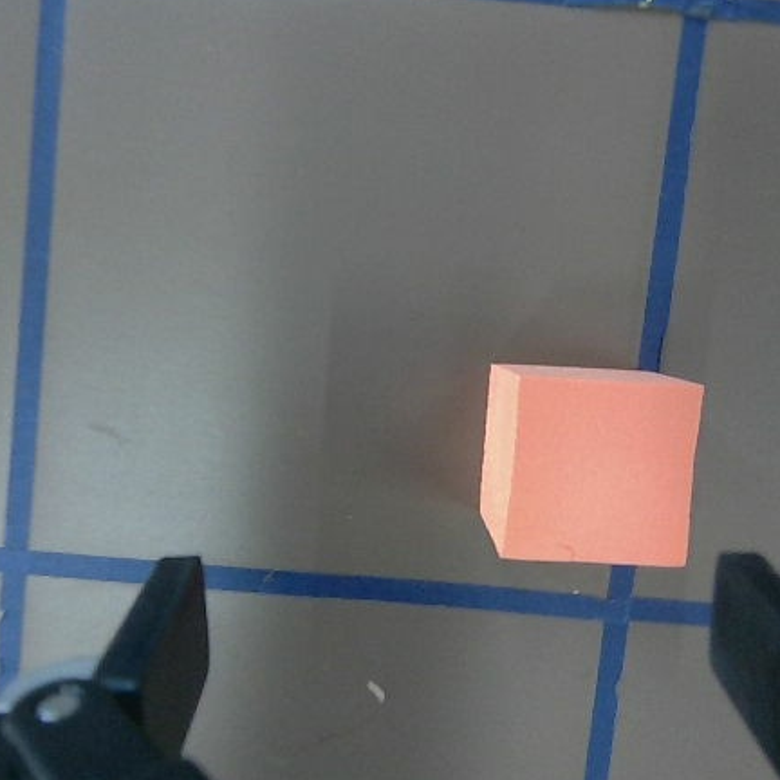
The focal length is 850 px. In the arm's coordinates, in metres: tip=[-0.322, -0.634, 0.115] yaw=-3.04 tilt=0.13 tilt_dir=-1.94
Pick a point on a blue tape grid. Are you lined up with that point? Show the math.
Blue tape grid: at (699, 6)
Going straight down, the gripper lands at: (409, 435)
Error right in the image ≈ 0.113 m
Error up in the image ≈ 0.162 m
Image right, in the arm's axes = (cos(yaw), sin(yaw)) = (cos(-3.04), sin(-3.04)) = (-0.995, -0.101)
Image up, in the arm's axes = (-sin(yaw), cos(yaw)) = (0.101, -0.995)
Move = error right × image right + error up × image up = 0.113 × (-0.995, -0.101) + 0.162 × (0.101, -0.995) = (-0.096, -0.173) m
Target = tip + move = (-0.322, -0.634) + (-0.096, -0.173) = (-0.418, -0.807) m
Distance to move = √((-0.096)² + (-0.173)²) = 0.198 m
Lined up (within 0.02 m)? 0.198 ≥ 0.02, so no
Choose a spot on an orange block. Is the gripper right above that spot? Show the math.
Orange block: at (587, 470)
Going straight down, the gripper lands at: (409, 435)
Error right in the image ≈ 0.055 m
Error up in the image ≈ -0.004 m
Image right, in the arm's axes = (cos(yaw), sin(yaw)) = (cos(-3.04), sin(-3.04)) = (-0.995, -0.101)
Image up, in the arm's axes = (-sin(yaw), cos(yaw)) = (0.101, -0.995)
Move = error right × image right + error up × image up = 0.055 × (-0.995, -0.101) + (-0.004) × (0.101, -0.995) = (-0.055, -0.002) m
Target = tip + move = (-0.322, -0.634) + (-0.055, -0.002) = (-0.377, -0.636) m
Distance to move = √((-0.055)² + (-0.002)²) = 0.055 m
Lined up (within 0.02 m)? 0.055 ≥ 0.02, so no
